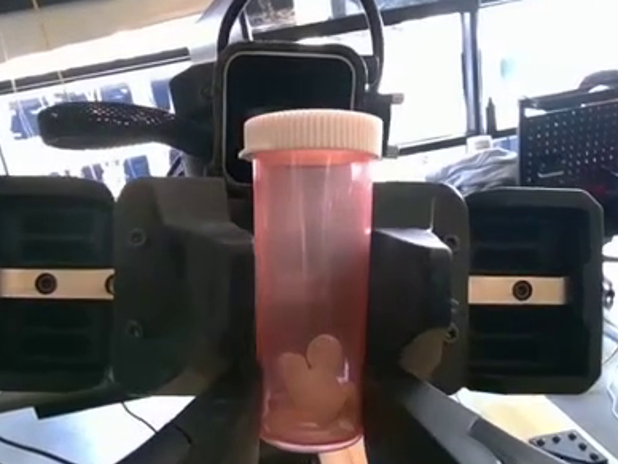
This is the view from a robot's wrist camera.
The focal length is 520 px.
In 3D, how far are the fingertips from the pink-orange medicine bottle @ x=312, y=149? 5 centimeters
